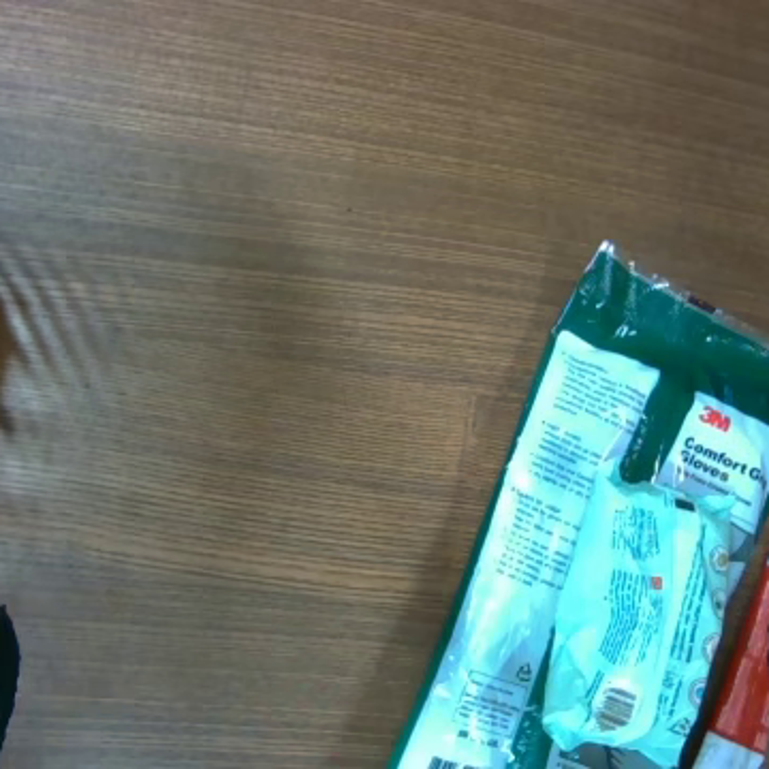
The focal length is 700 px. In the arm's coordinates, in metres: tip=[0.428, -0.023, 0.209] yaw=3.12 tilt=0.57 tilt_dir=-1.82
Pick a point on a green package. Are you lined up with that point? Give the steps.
Green package: pixel (671, 396)
Where the gripper would land: (336, 509)
Gap right in the picture ≈ 0.155 m
Gap up in the picture ≈ 0.053 m
Picture right, in the arm's axes = (cos(yaw), sin(yaw)) = (cos(3.12), sin(3.12)) = (-1.000, 0.022)
Picture up, in the arm's axes = (-sin(yaw), cos(yaw)) = (-0.022, -1.000)
Move = gap right × picture right + gap up × picture up = 0.155 × (-1.000, 0.022) + 0.053 × (-0.022, -1.000) = (-0.156, -0.050) m
Goal = tip + move = (0.428, -0.023) + (-0.156, -0.050) = (0.272, -0.073) m
Distance to move = √((-0.156)² + (-0.050)²) = 0.164 m
Lined up (within 0.02 m)? 0.164 ≥ 0.02, so no
